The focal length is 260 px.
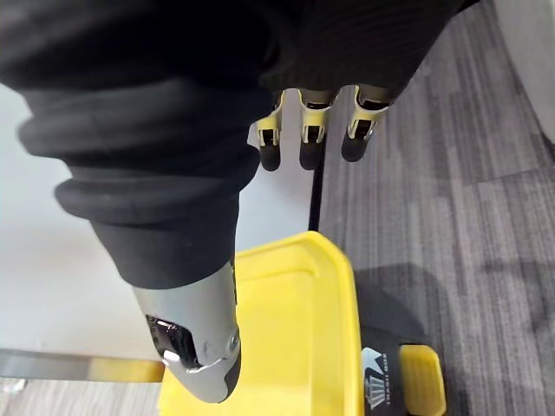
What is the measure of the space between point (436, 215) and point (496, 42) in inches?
20.15

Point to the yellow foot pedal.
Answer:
(421, 390)

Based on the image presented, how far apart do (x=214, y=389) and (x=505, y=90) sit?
2.851ft

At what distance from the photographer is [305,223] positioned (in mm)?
776

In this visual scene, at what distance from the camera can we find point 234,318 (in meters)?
0.085

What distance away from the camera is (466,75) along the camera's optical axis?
0.708m

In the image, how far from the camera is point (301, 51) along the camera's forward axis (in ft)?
0.181

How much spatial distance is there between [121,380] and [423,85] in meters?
1.026

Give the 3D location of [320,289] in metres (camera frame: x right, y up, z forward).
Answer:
(0.053, -0.078, 0.277)

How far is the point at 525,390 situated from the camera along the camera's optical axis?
0.403 m

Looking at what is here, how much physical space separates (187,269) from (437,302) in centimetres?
62.7

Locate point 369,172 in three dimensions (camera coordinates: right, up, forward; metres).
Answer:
(0.307, 0.135, 0.808)

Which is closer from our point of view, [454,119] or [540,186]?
[540,186]

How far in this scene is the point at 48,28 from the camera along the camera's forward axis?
36mm

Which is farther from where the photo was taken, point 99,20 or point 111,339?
point 111,339

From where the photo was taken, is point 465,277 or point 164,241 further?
point 465,277

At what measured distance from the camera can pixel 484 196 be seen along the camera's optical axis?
0.564m

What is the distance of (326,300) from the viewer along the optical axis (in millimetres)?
266
